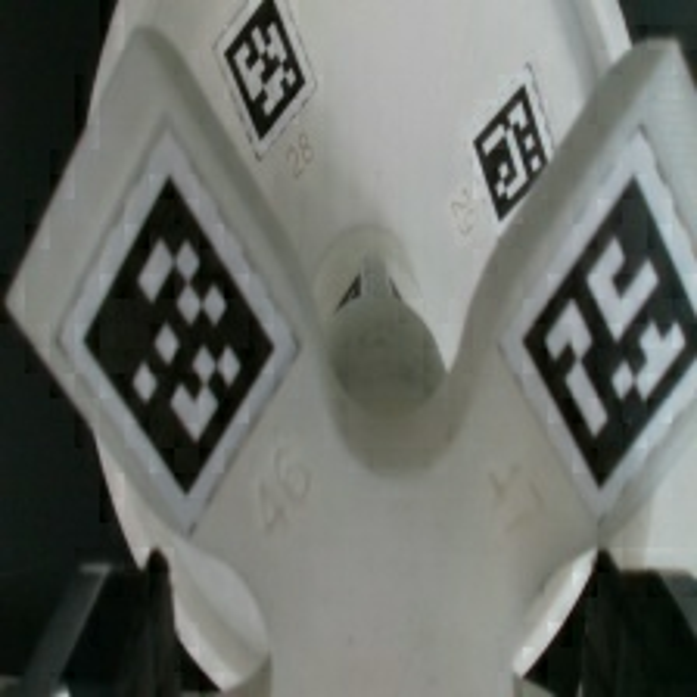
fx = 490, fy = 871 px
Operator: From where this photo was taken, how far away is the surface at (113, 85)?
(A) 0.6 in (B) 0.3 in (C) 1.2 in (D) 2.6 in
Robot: (D) 2.6 in
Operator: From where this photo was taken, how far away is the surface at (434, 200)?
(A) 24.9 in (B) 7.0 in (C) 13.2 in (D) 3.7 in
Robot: (B) 7.0 in
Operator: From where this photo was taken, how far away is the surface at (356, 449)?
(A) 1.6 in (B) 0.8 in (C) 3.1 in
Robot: (C) 3.1 in
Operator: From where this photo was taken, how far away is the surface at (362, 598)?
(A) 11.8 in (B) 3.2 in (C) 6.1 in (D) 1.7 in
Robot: (B) 3.2 in
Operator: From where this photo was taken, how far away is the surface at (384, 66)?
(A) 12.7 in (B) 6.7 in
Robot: (B) 6.7 in
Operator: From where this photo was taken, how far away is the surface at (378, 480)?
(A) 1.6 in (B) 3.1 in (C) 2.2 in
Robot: (B) 3.1 in
